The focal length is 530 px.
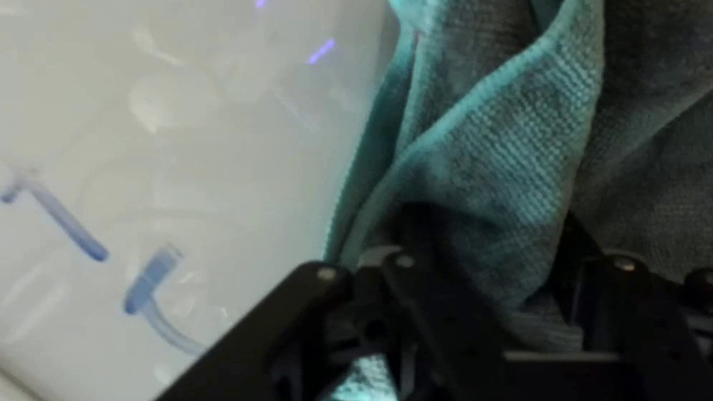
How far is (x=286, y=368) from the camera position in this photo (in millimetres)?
98

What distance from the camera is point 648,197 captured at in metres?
0.174

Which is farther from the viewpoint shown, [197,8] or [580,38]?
[197,8]

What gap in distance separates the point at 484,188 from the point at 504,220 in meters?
0.011

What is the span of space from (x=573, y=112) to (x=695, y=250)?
0.089m

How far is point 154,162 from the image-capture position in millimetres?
180

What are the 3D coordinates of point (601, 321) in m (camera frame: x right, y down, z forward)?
(0.057, 0.028, 0.121)

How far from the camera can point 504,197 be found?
5.37 inches

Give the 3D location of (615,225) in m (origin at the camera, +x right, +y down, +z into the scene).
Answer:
(0.089, 0.009, 0.174)

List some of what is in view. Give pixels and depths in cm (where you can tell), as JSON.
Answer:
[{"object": "white board", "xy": [203, 135]}, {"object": "green towel", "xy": [497, 142], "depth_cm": 12.9}]

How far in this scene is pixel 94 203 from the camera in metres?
0.179

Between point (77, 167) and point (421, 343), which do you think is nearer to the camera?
point (421, 343)

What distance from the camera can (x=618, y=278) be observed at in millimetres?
119

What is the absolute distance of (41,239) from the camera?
17.8cm

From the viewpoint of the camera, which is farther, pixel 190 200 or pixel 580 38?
pixel 190 200

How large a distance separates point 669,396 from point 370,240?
0.089 m

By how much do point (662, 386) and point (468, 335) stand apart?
30mm

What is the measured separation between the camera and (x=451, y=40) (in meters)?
0.135
